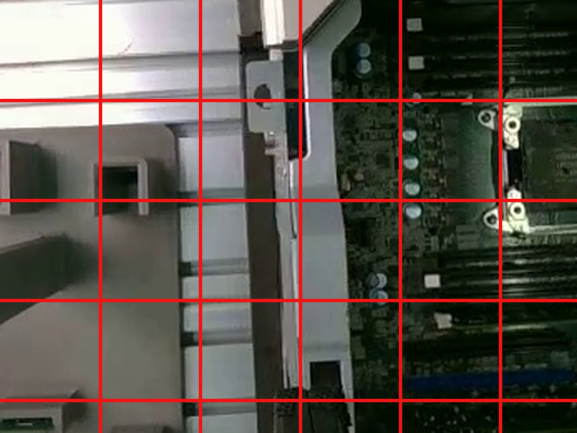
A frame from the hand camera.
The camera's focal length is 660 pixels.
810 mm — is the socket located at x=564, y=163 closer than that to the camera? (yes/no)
yes
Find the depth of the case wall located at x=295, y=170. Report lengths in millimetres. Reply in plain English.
It's roughly 222 mm from the lens.
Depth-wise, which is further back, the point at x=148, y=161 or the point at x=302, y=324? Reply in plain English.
The point at x=148, y=161 is more distant.
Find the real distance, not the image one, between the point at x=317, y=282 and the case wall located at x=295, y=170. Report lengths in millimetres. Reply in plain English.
My estimate is 39 mm.
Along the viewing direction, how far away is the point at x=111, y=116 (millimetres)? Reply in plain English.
Depth: 369 mm.
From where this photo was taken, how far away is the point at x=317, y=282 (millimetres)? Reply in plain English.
Approximately 210 mm.
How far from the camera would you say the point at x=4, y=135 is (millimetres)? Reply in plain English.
Roughly 362 mm from the viewpoint.
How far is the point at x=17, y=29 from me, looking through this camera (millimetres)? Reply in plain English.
363 mm or so.
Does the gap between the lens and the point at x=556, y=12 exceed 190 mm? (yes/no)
yes
